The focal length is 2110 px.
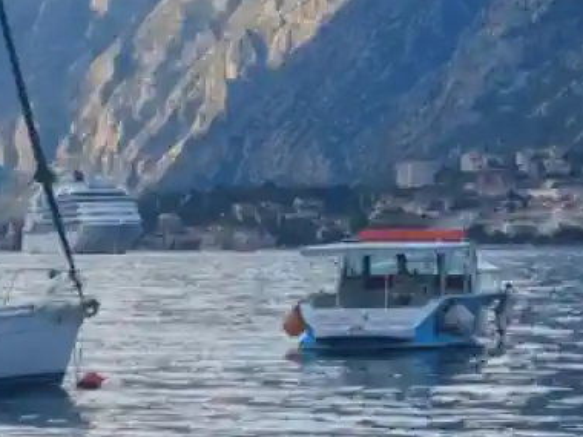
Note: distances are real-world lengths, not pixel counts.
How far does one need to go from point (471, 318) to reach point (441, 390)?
16768mm

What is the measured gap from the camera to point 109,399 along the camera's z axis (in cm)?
5541

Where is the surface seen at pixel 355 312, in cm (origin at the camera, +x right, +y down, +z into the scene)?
(212, 313, 7130)

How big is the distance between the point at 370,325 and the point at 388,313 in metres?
0.92

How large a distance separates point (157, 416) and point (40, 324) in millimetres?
6644

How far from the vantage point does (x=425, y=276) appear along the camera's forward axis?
76.3 metres

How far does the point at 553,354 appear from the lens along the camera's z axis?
232 feet

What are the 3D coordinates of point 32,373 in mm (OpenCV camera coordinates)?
(-6910, 4150, 56263)

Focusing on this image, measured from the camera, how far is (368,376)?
6351 centimetres

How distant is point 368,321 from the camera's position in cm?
7160

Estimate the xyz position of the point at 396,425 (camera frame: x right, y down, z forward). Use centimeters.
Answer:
(237, 470, 4853)

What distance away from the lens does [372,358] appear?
2802 inches

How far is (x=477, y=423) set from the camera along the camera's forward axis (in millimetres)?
48534

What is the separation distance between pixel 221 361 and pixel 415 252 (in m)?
9.51

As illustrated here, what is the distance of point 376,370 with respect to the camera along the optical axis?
65952 millimetres

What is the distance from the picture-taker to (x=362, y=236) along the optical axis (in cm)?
7832

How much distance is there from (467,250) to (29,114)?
19.9 meters
